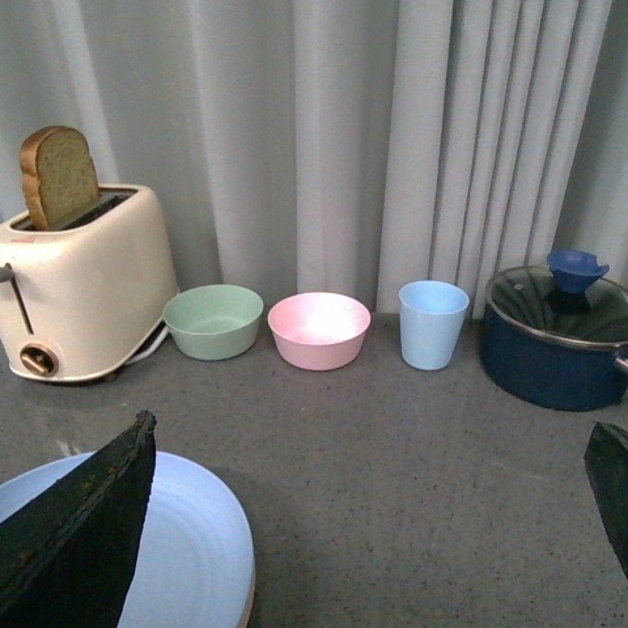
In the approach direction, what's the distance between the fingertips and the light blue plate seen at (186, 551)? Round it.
16 cm
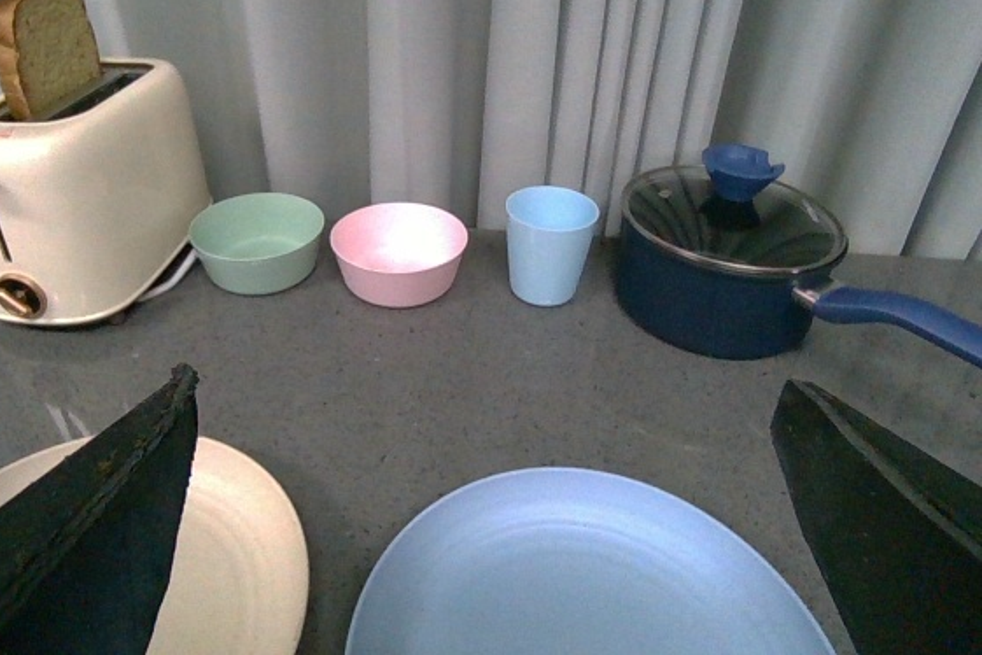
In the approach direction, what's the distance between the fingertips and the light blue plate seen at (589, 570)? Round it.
16 cm
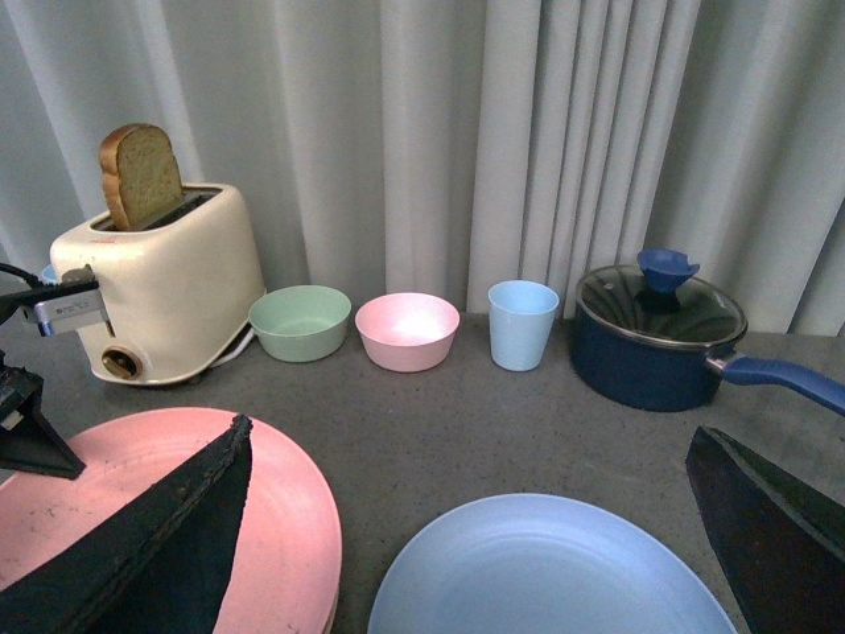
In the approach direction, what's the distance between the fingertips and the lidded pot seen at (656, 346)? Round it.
33 cm
